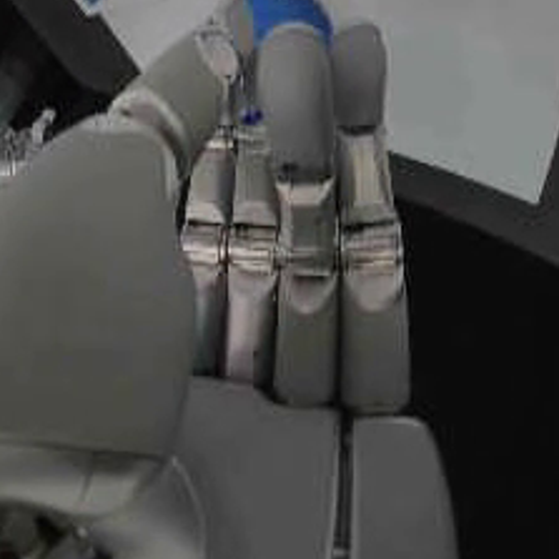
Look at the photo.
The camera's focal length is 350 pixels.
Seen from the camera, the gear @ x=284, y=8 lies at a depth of 0.150 m.
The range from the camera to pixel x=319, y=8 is 0.152 m.
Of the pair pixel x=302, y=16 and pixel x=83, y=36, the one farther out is pixel x=83, y=36.
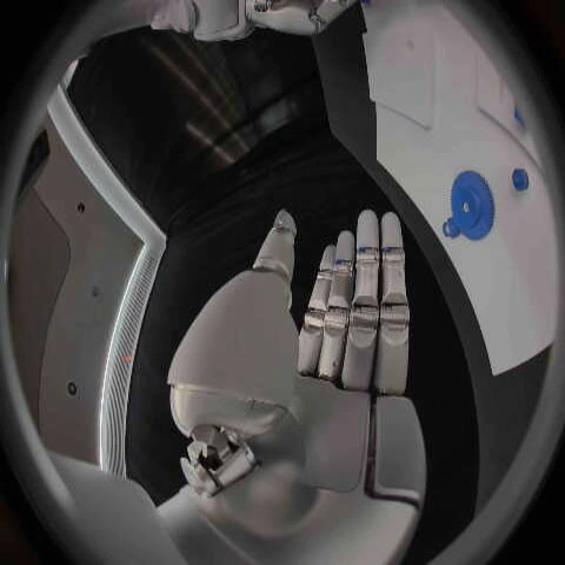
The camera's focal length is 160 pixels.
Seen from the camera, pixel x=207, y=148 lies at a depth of 1.045 m.
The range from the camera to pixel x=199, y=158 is 1.087 m.
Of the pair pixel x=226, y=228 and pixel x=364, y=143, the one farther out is pixel x=226, y=228.
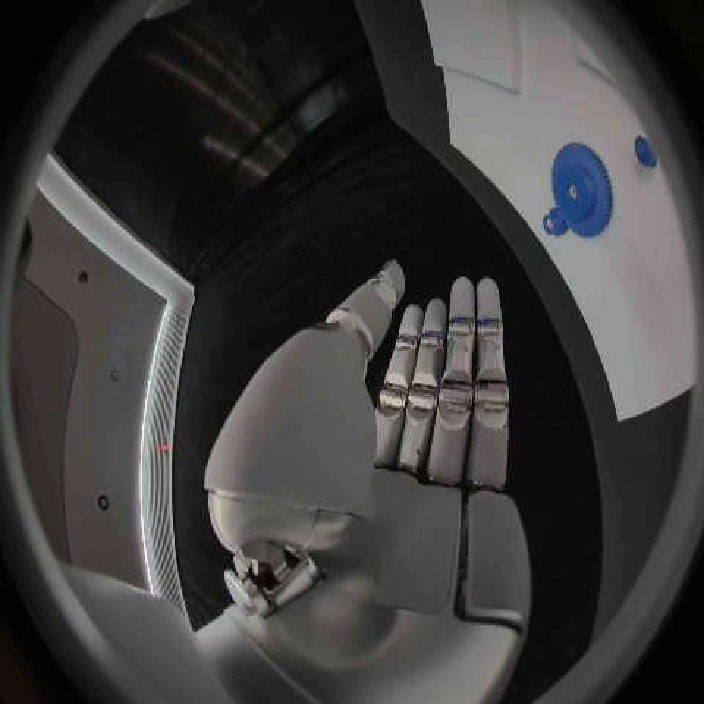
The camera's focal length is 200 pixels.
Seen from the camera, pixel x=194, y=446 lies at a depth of 1.033 m.
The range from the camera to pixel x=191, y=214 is 1.019 m.
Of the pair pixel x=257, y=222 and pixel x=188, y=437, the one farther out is pixel x=257, y=222.
